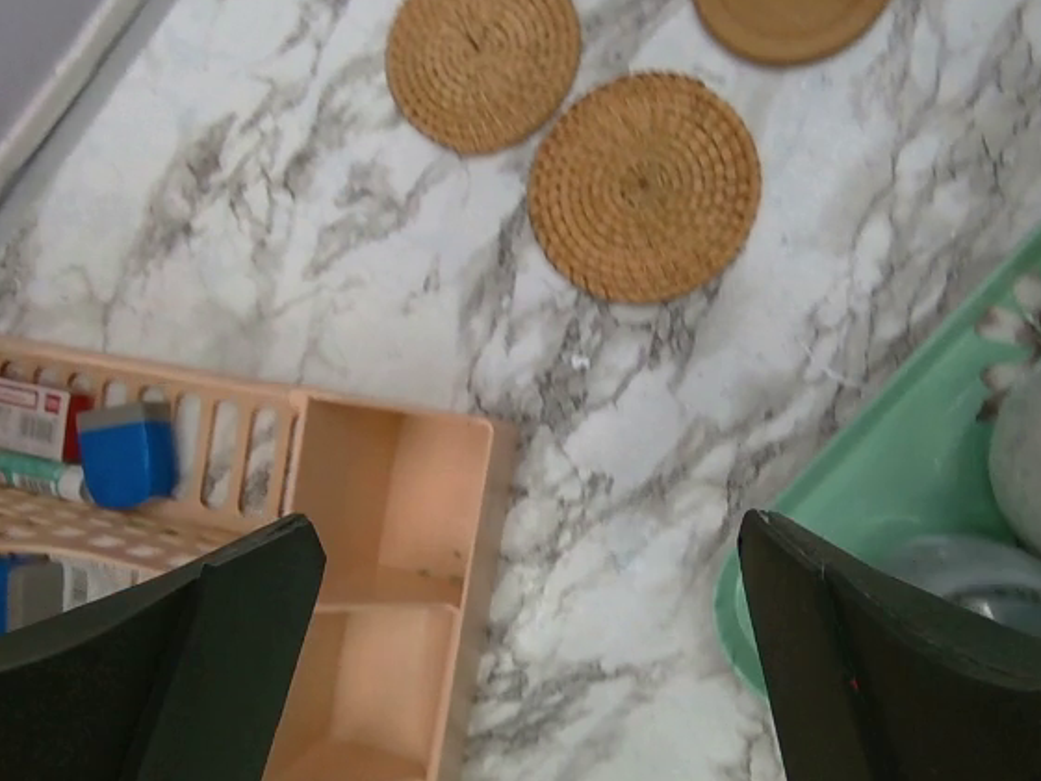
Looking at the picture, what's the actual width of the woven coaster at pixel (x=644, y=173)? Give it in millimetres. Tell me briefly.
Close to 105 mm.
Could you work out the distance between the lighter brown coaster at pixel (x=769, y=21) and the orange plastic organizer at pixel (x=401, y=488)? Give it in millimetres. Answer in a sentence.
It's about 276 mm.
